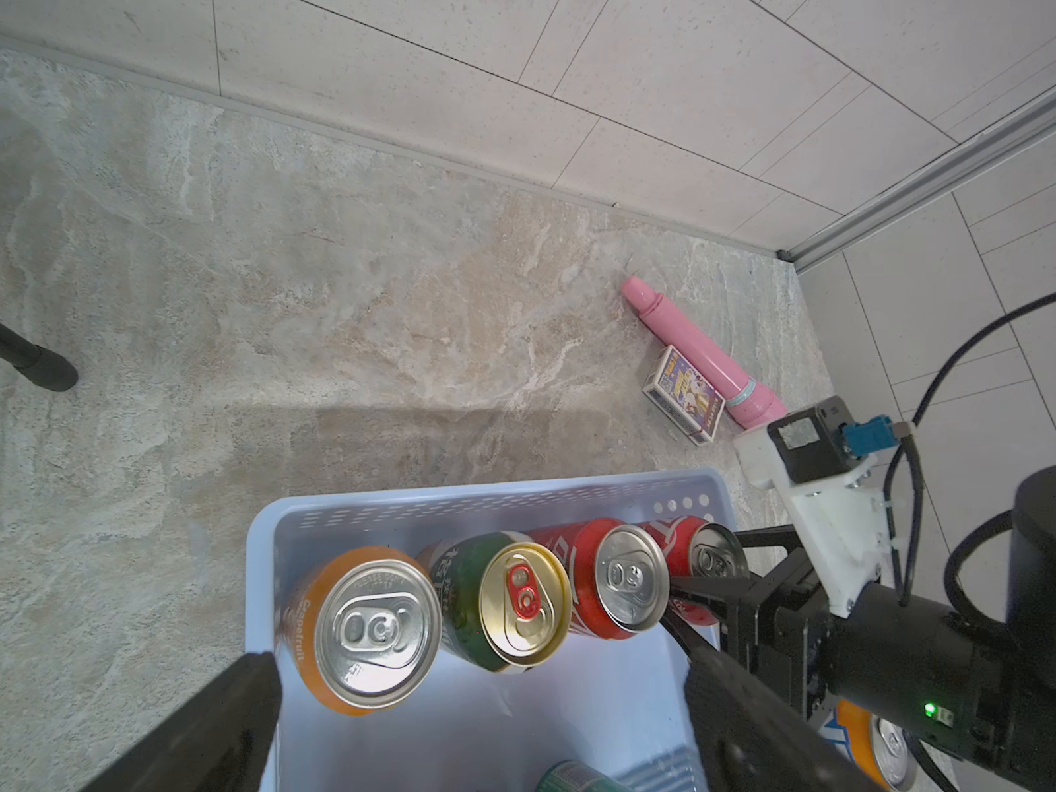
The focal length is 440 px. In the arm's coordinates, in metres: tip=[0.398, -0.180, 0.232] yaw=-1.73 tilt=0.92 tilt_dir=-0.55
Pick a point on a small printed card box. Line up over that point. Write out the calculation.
Small printed card box: pixel (683, 396)
Going straight down, the gripper lands at: (373, 632)
Gap right in the image ≈ 0.315 m
Gap up in the image ≈ 0.187 m
Image right, in the arm's axes = (cos(yaw), sin(yaw)) = (cos(-1.73), sin(-1.73)) = (-0.159, -0.987)
Image up, in the arm's axes = (-sin(yaw), cos(yaw)) = (0.987, -0.159)
Move = gap right × image right + gap up × image up = 0.315 × (-0.159, -0.987) + 0.187 × (0.987, -0.159) = (0.134, -0.341) m
Target = tip + move = (0.398, -0.180) + (0.134, -0.341) = (0.532, -0.521) m
Distance to move = √(0.134² + (-0.341)²) = 0.366 m
Lined up to begin with (within 0.02 m)? 0.366 ≥ 0.02, so no
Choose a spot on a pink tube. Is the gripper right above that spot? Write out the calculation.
Pink tube: pixel (692, 342)
Going straight down, the gripper lands at: (373, 632)
Gap right in the image ≈ 0.324 m
Gap up in the image ≈ 0.240 m
Image right, in the arm's axes = (cos(yaw), sin(yaw)) = (cos(-1.73), sin(-1.73)) = (-0.159, -0.987)
Image up, in the arm's axes = (-sin(yaw), cos(yaw)) = (0.987, -0.159)
Move = gap right × image right + gap up × image up = 0.324 × (-0.159, -0.987) + 0.240 × (0.987, -0.159) = (0.185, -0.358) m
Target = tip + move = (0.398, -0.180) + (0.185, -0.358) = (0.583, -0.538) m
Distance to move = √(0.185² + (-0.358)²) = 0.403 m
Lined up (within 0.02 m)? 0.403 ≥ 0.02, so no
